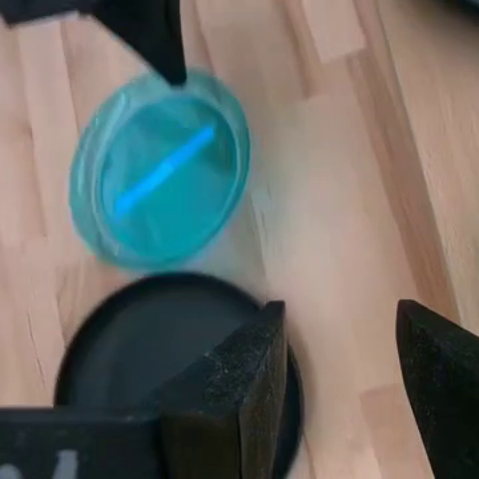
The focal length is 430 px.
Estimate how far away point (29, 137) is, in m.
0.399
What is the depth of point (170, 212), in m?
0.366
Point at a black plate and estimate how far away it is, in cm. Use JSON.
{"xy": [162, 321], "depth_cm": 34.8}
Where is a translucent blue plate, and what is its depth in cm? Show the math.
Pixel: (162, 155)
Edges: (113, 262), (206, 75)
Size in pixels = sqrt((206 - 113)**2 + (262 - 75)**2) = 209 px
Actual size ~ 18.2 cm
Distance = focal length * actual size / size in pixels = 430 * 18.2 / 209 = 37.4 cm
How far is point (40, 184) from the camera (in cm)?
39.0
